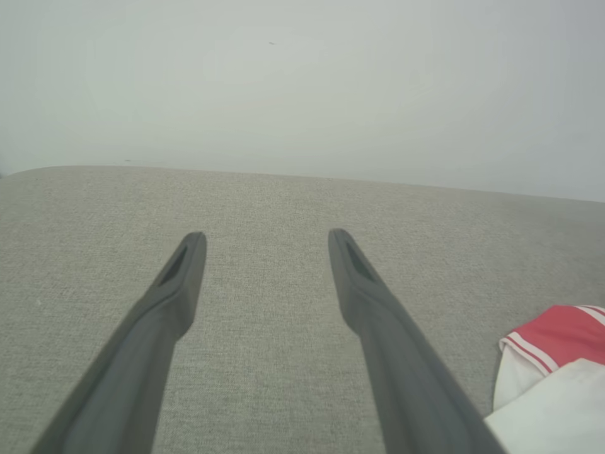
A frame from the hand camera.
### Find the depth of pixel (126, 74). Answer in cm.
49.3

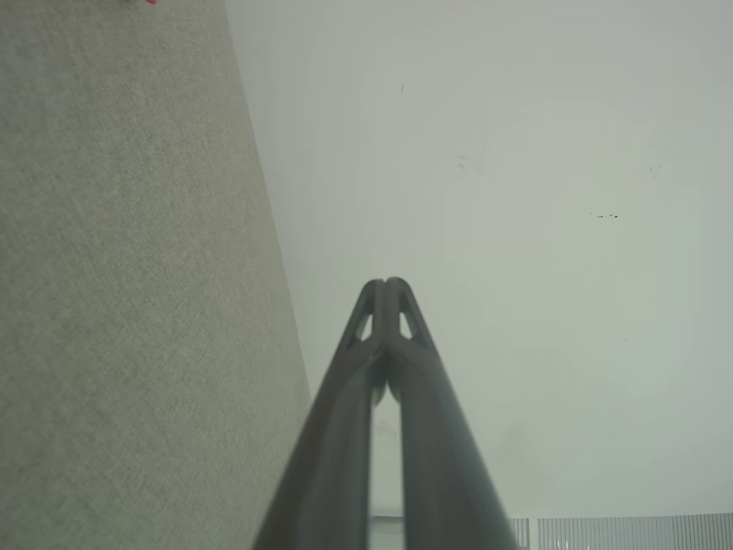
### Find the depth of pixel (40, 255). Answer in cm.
15.2

